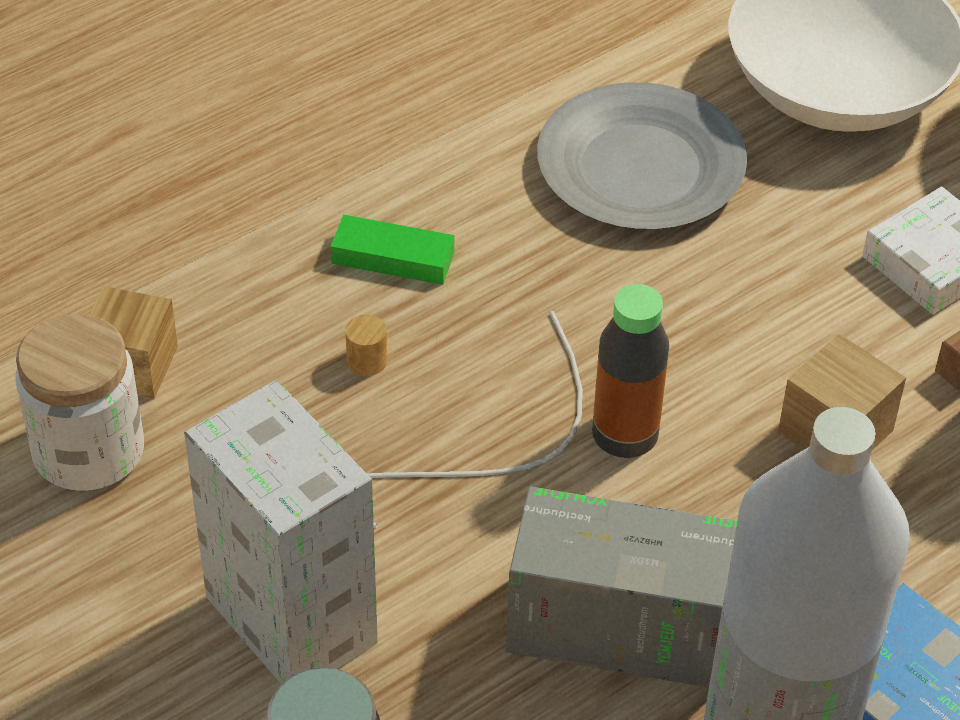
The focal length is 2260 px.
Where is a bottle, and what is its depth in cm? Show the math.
Position in the image: (810, 582)
Edges: (731, 555), (897, 584)
Apparent span = sqrt((897 - 731)^2 + (584 - 555)^2) = 169 px
Physical span: about 8.6 cm
Depth = focal length * physical span / apparent span = 2260 * 8.6 / 169 = 115.0 cm
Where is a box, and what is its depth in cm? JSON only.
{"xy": [921, 249], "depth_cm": 157.6}
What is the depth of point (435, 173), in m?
1.66
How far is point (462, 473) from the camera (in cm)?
147.2
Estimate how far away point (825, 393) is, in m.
1.45
